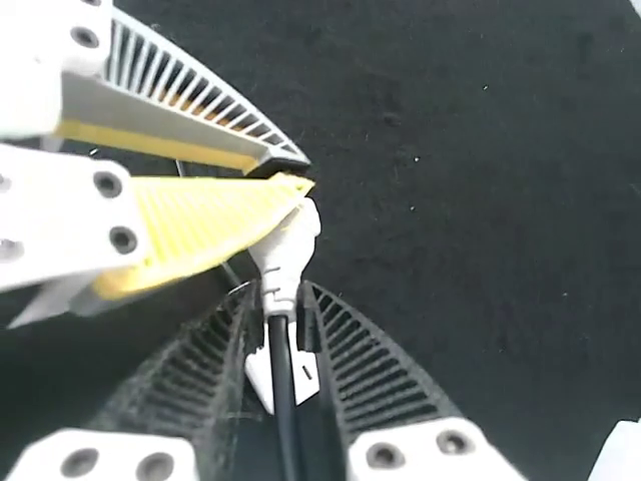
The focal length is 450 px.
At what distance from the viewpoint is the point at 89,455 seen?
0.067 m

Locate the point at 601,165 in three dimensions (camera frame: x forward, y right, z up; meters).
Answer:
(0.297, 0.186, 0.044)

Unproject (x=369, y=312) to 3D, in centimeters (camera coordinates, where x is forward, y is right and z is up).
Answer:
(22.9, 2.7, -3.9)

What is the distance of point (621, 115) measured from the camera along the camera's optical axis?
312 mm

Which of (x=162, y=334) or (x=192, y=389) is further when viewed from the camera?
(x=162, y=334)

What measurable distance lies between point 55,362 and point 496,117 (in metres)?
0.266

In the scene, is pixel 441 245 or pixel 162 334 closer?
pixel 162 334

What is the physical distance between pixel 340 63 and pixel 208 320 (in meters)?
0.189

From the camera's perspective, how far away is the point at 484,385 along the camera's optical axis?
24.0 centimetres

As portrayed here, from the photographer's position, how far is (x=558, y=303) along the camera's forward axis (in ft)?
0.866

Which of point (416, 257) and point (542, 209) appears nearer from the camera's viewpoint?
point (416, 257)

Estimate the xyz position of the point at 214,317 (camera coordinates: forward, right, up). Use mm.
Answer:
(111, -24, -20)

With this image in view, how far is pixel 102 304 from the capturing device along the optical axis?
3.44 inches

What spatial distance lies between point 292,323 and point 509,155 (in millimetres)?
206

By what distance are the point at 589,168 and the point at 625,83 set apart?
82 millimetres

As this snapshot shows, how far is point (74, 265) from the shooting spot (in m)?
0.070

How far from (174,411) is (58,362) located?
13.4 cm

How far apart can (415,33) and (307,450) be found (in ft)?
0.778

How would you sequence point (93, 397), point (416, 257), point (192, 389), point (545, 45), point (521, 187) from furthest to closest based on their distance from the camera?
1. point (545, 45)
2. point (521, 187)
3. point (416, 257)
4. point (93, 397)
5. point (192, 389)

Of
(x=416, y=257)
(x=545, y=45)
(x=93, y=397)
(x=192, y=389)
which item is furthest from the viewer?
(x=545, y=45)

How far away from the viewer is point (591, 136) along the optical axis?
0.300m

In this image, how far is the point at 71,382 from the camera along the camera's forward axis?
187 millimetres

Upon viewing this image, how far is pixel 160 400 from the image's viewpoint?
8.3cm
